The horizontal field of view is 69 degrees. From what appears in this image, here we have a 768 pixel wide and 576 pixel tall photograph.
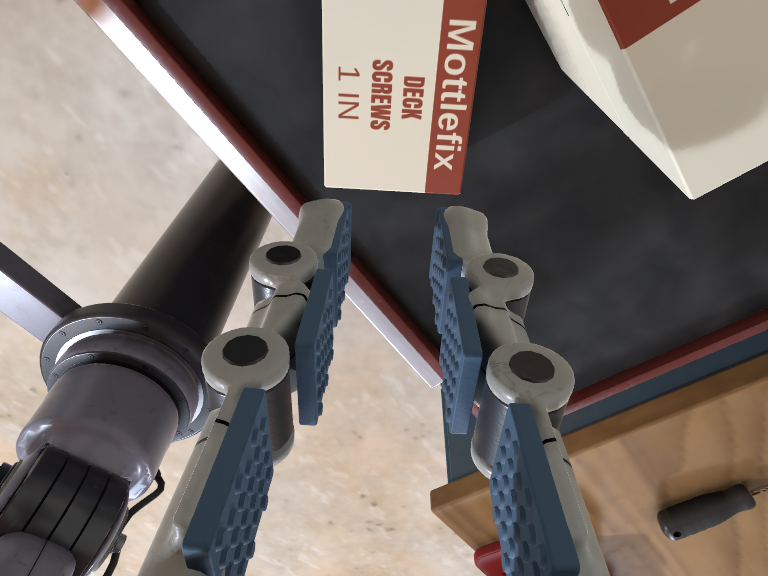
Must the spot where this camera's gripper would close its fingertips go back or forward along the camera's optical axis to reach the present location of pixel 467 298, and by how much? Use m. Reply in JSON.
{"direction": "back", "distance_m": 0.026}

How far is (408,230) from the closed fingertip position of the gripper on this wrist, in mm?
221

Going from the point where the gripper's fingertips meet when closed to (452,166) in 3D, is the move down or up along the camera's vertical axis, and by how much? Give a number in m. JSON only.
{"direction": "up", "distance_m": 0.057}

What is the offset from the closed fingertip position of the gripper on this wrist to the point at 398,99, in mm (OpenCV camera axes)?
(5, -84, 118)

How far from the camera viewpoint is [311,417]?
0.11 metres

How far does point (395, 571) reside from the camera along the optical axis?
2371 millimetres

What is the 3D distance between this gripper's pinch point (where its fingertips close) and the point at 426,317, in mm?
260

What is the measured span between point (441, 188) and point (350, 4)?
0.09m

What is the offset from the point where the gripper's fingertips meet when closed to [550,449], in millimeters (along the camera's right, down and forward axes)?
(23, 27, -57)

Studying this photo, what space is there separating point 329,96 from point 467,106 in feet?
0.21

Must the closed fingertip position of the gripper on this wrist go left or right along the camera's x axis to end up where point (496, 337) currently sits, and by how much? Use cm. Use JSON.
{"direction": "right", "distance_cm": 2.0}

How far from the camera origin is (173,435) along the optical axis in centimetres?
49.9

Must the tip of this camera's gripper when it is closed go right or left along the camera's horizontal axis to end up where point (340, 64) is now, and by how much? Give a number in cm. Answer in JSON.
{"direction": "left", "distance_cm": 2.1}

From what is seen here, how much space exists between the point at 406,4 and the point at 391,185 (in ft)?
0.27

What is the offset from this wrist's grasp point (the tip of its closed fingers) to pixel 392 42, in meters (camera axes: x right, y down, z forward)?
(0.002, -0.105, 0.104)

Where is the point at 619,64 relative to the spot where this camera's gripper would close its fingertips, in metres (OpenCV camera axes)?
(0.063, -0.058, 0.013)

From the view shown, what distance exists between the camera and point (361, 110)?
26.1cm

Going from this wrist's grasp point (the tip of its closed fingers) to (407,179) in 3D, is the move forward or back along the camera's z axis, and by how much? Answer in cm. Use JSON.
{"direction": "forward", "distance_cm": 14.0}

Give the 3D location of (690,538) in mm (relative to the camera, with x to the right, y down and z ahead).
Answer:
(373, 305, 675)

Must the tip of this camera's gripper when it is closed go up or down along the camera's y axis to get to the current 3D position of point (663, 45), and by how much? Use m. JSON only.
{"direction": "up", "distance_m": 0.058}
